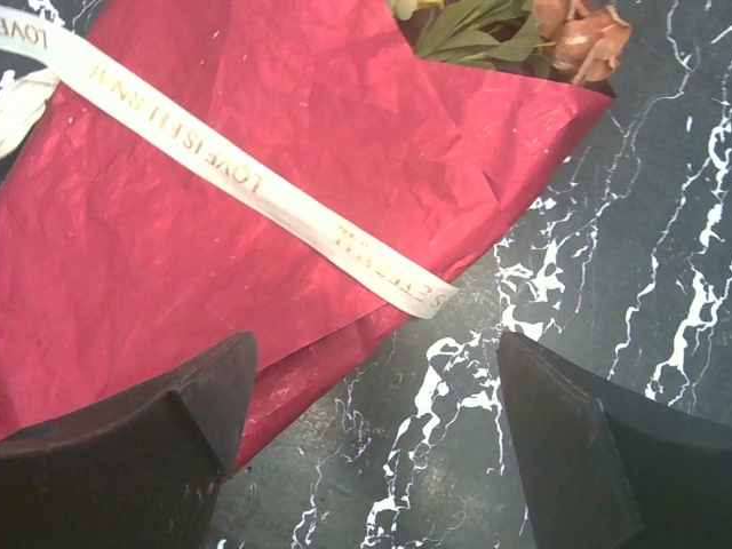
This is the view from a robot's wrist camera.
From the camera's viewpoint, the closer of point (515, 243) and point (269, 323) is point (269, 323).
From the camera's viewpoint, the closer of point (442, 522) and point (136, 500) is point (136, 500).
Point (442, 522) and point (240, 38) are 30.0 centimeters apart.
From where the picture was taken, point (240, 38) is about 26.3 centimeters away.
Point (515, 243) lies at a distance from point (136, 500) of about 26.8 centimeters.
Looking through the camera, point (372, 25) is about 25.9 centimeters away.
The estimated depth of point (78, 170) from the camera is 27.2 centimeters.
